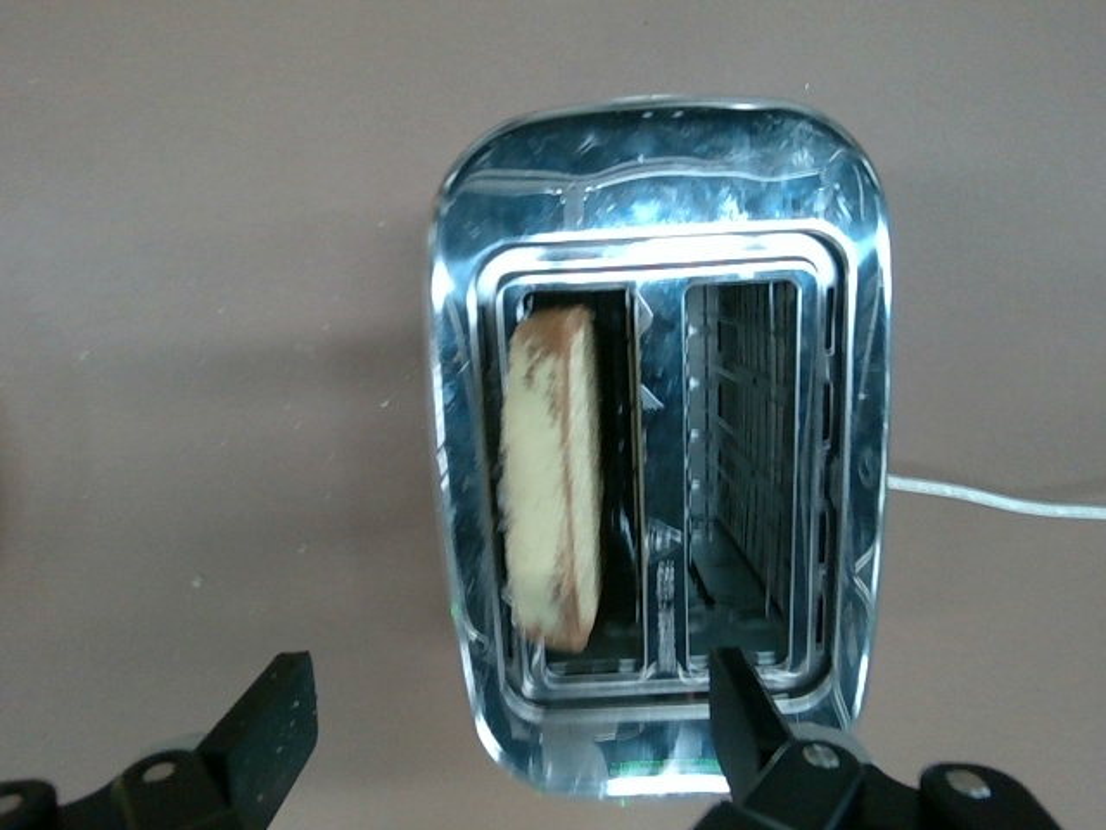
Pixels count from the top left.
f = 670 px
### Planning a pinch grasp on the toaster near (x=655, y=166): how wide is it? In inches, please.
5.9 in.

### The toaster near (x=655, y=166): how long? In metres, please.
0.241 m.

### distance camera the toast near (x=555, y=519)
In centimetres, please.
20.3 cm.

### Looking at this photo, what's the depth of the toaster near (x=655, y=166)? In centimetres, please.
19.9 cm.

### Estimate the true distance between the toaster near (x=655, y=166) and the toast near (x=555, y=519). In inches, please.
4.3 in.

